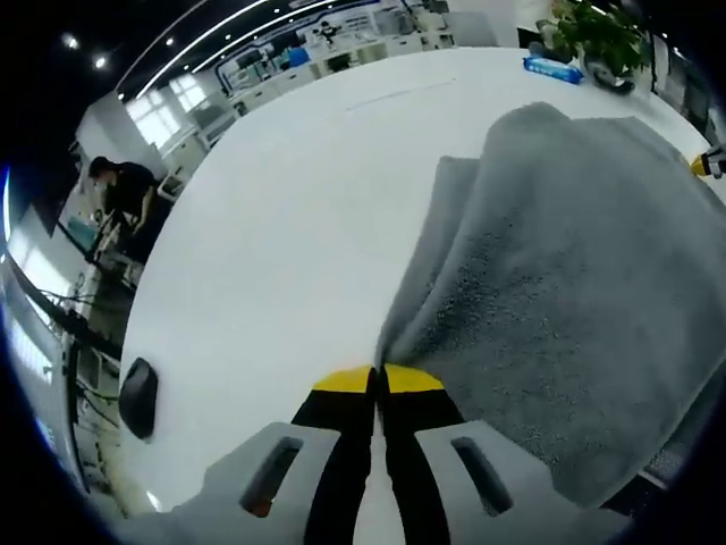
Can you tell if the white bench located at (284, 227) is closer to the camera than the grey towel located at (567, 295)? Answer: No.
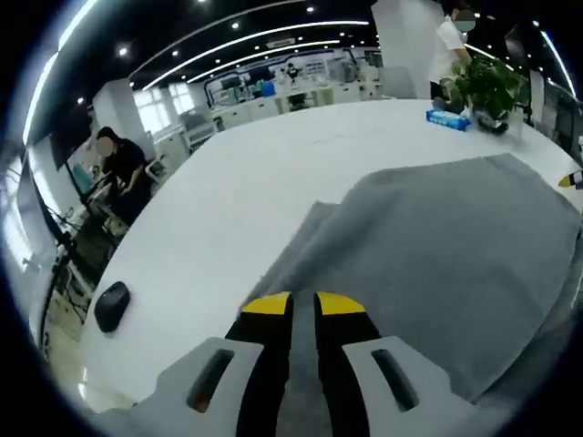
Can you tell if the white table located at (247, 182) is closer to the camera than the grey towel located at (438, 255)? Answer: No.
